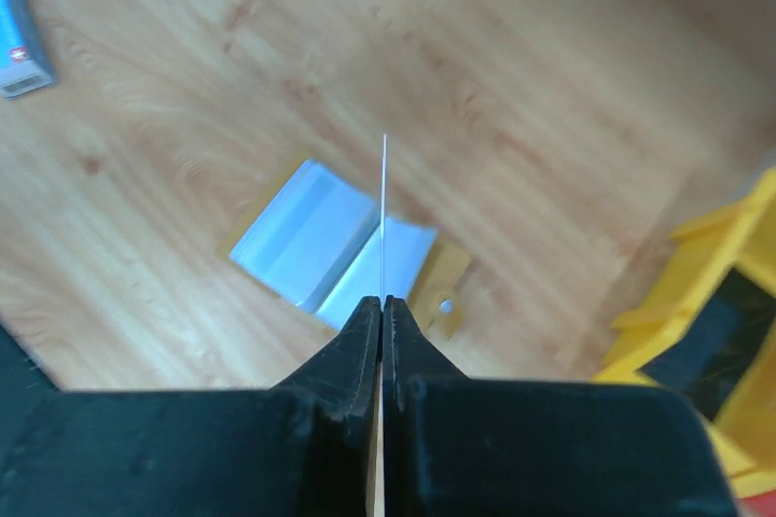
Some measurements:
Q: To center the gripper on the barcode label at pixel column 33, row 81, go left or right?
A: left
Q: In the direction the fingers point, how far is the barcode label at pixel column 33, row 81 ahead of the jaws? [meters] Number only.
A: 0.242
